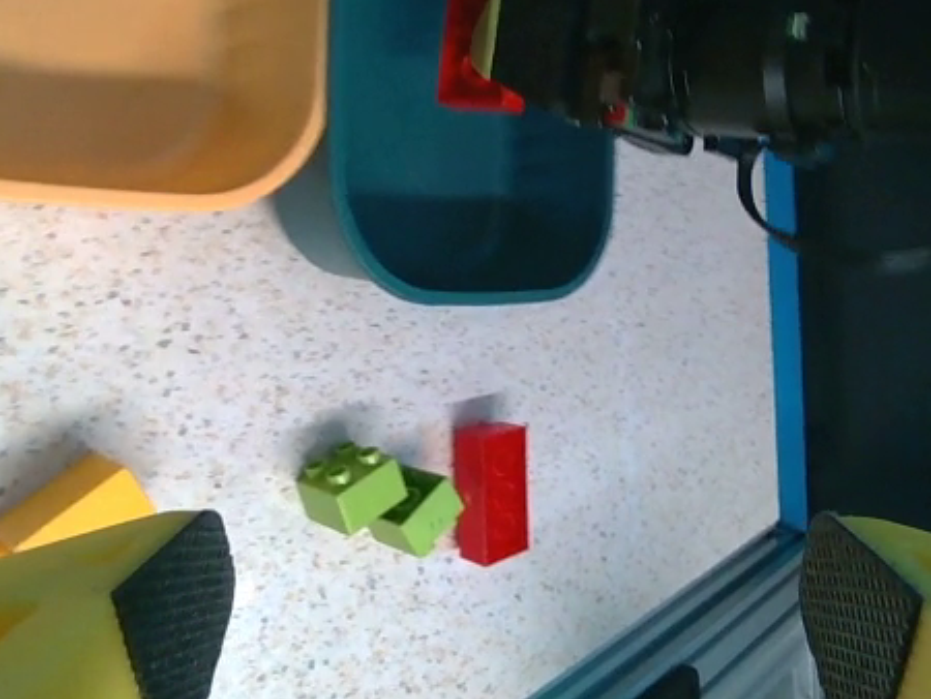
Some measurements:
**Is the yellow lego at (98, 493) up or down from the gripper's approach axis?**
down

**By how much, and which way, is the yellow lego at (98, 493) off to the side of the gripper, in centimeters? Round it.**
13 cm left

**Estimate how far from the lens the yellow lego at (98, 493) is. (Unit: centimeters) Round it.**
25 cm

